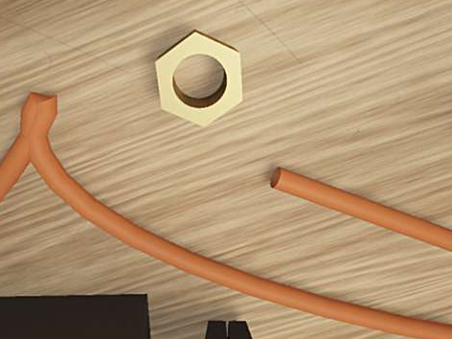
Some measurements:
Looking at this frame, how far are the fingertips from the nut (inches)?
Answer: 3.2 inches
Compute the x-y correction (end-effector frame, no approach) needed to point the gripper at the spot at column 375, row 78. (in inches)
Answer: right 1.4 inches and up 3.3 inches
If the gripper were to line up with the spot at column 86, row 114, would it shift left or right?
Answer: left
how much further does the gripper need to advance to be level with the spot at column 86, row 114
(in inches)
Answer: 0.2 inches
